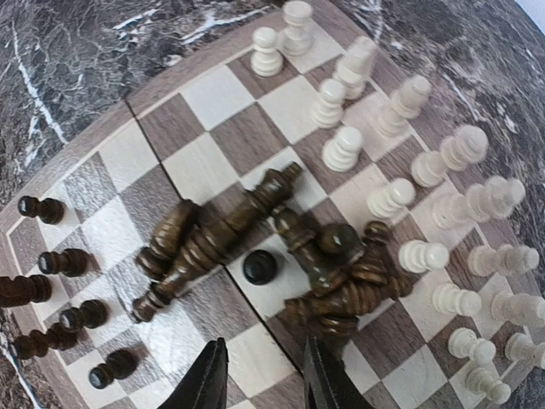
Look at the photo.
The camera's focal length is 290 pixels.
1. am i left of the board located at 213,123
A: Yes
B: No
B
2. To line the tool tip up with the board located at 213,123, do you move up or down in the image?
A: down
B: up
B
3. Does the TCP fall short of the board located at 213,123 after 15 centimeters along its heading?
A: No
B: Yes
A
